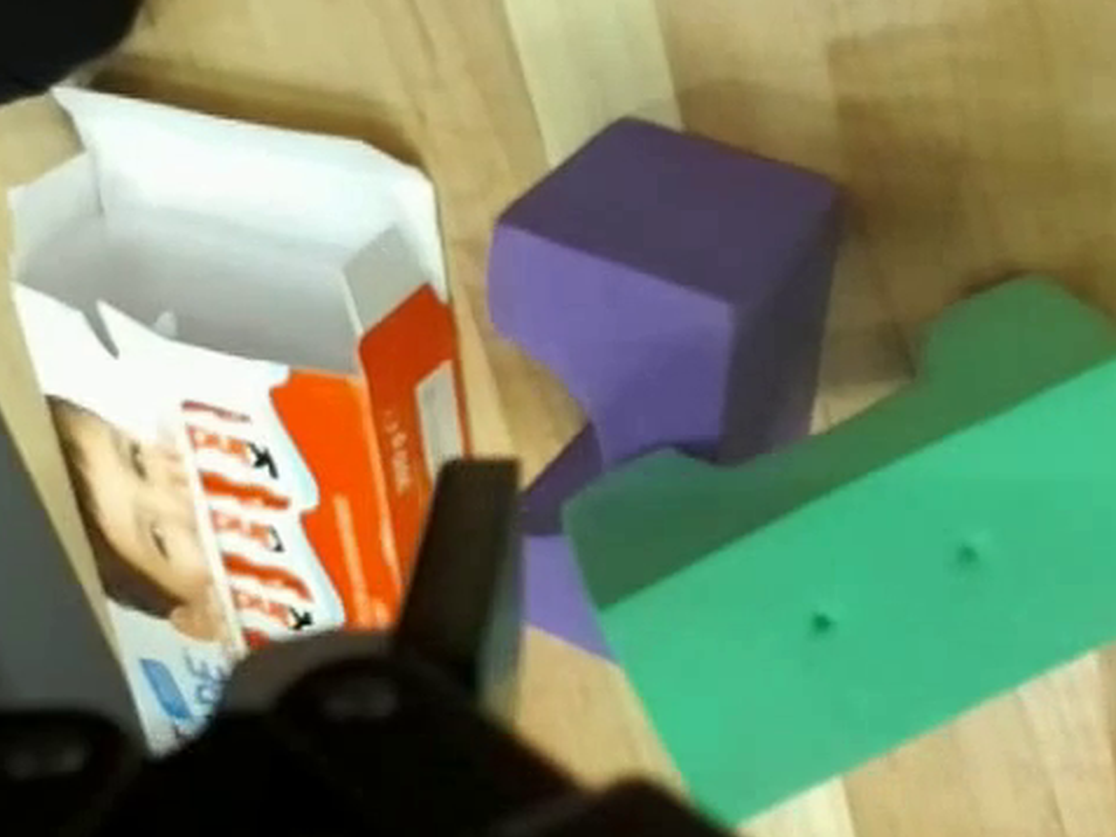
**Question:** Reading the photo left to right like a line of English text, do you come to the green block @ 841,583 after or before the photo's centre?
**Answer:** after

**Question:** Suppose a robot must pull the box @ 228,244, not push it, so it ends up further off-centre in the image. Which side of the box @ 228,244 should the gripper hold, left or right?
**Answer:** left

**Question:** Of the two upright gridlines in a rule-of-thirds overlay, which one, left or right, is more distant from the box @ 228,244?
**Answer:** right

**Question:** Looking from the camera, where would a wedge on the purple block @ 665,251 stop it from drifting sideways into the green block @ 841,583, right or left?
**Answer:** right

